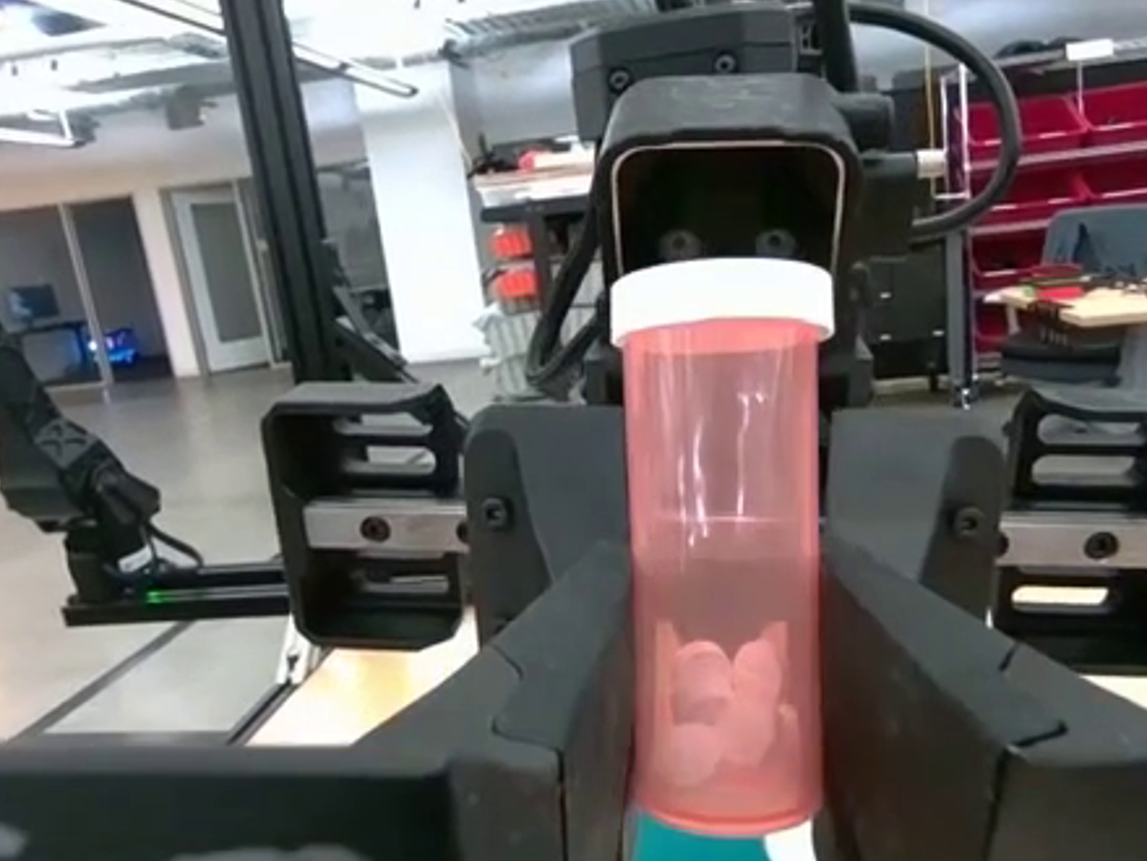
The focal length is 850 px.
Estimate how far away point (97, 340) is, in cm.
525.4
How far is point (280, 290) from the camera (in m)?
0.63
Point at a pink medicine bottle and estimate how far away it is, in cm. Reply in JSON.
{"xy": [720, 319], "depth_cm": 9.4}
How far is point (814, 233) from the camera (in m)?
0.16
